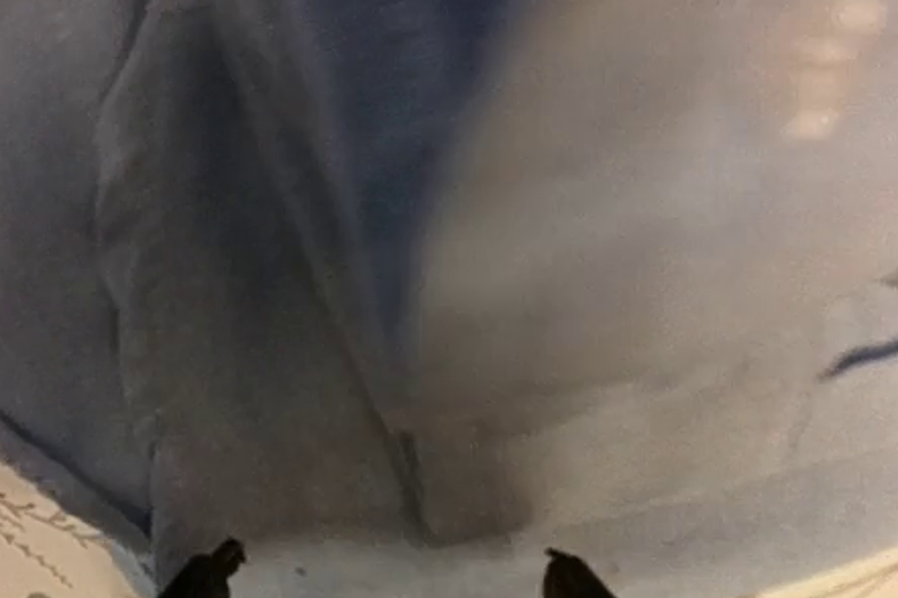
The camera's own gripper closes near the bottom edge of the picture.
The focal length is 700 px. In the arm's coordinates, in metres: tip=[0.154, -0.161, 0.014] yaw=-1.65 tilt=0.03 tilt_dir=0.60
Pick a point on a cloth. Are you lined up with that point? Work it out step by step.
Cloth: at (170, 51)
Where the gripper would land: (387, 512)
Error right in the picture ≈ -0.027 m
Error up in the picture ≈ 0.073 m
Picture right, in the arm's axes = (cos(yaw), sin(yaw)) = (cos(-1.65), sin(-1.65)) = (-0.079, -0.997)
Picture up, in the arm's axes = (-sin(yaw), cos(yaw)) = (0.997, -0.079)
Move = error right * picture right + error up * picture up = -0.027 * (-0.079, -0.997) + 0.073 * (0.997, -0.079) = (0.075, 0.021) m
Target = tip + move = (0.154, -0.161) + (0.075, 0.021) = (0.229, -0.140) m
Distance to move = sqrt(0.075^2 + 0.021^2) = 0.078 m
Lined up (within 0.02 m)? 0.078 >= 0.02, so no
